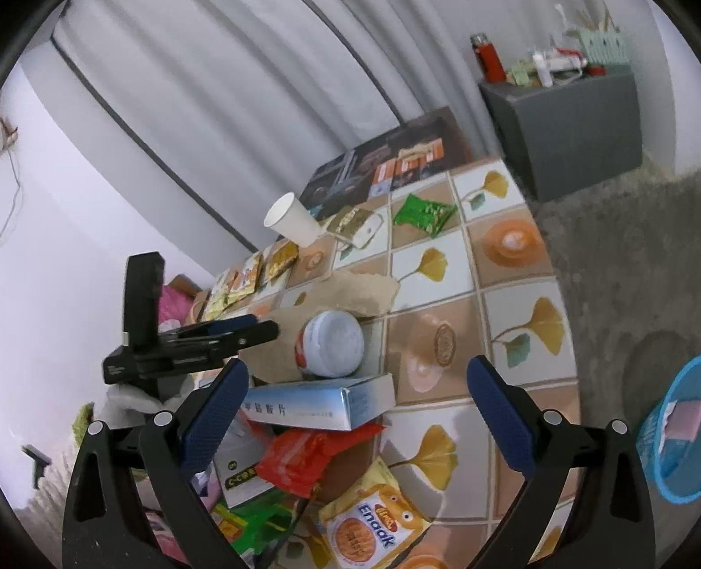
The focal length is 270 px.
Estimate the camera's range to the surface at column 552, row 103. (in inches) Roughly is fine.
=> 19 inches
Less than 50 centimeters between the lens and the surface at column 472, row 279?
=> yes
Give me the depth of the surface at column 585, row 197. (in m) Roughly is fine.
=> 0.65 meters
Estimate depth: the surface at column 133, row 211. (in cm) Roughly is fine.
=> 92 centimeters
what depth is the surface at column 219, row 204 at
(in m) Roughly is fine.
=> 1.23 meters
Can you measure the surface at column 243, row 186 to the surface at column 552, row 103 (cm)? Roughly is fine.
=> 125 centimeters
